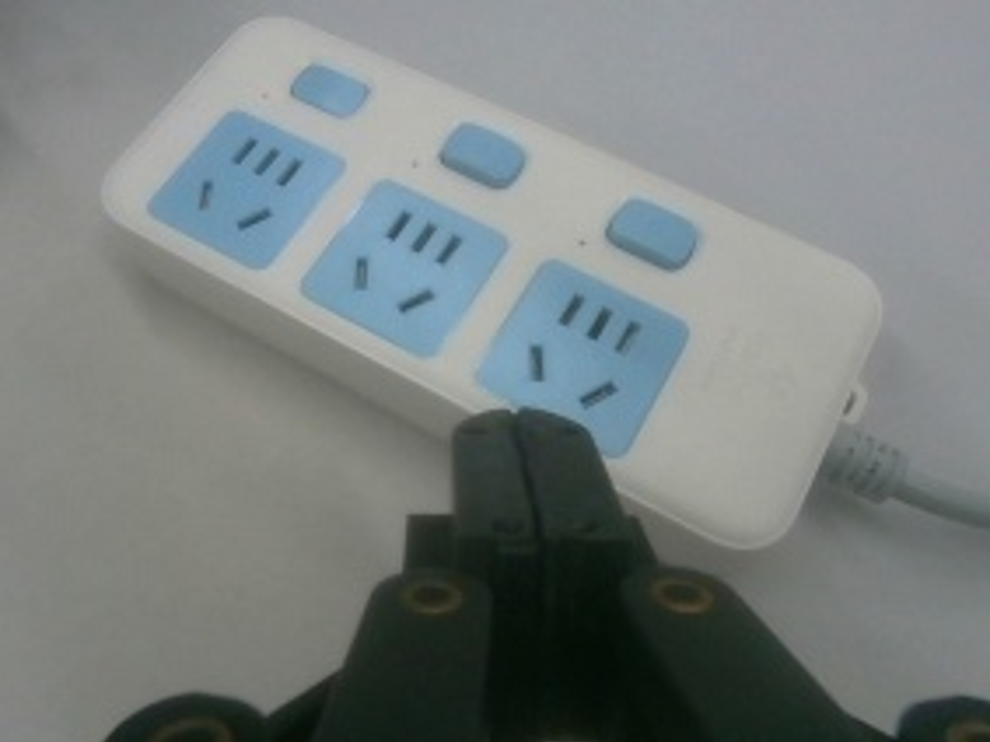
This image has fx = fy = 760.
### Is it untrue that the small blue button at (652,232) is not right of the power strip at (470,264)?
Yes

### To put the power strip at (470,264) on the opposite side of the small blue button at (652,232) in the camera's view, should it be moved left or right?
Right

